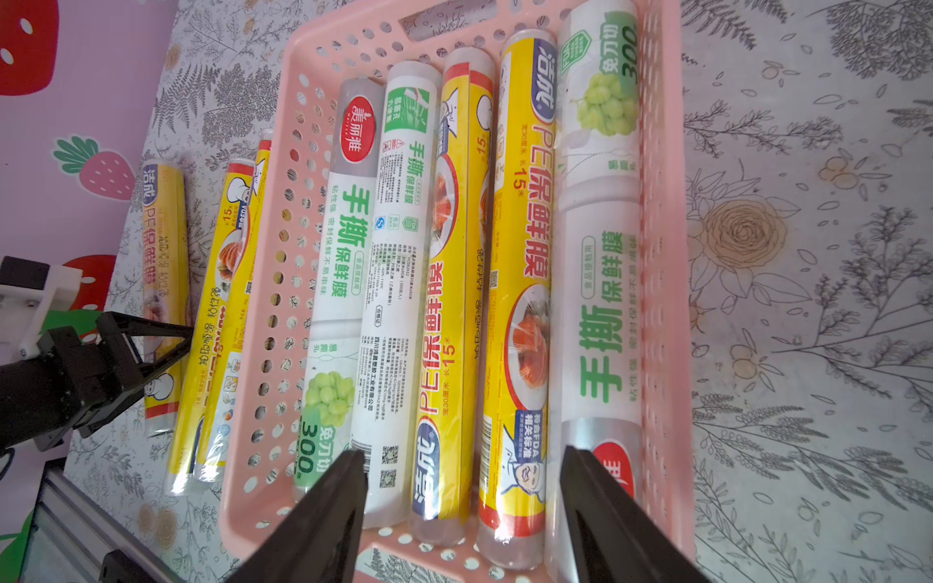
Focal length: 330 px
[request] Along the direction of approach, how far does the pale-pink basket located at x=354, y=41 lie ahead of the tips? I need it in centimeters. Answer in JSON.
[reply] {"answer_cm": 22.8}
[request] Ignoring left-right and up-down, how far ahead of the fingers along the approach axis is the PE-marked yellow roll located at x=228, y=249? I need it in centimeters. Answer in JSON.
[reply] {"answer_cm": 23.7}
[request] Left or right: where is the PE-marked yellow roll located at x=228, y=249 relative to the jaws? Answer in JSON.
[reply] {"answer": "left"}
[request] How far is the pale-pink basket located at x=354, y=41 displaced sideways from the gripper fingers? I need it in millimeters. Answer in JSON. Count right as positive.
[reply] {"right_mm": -80}
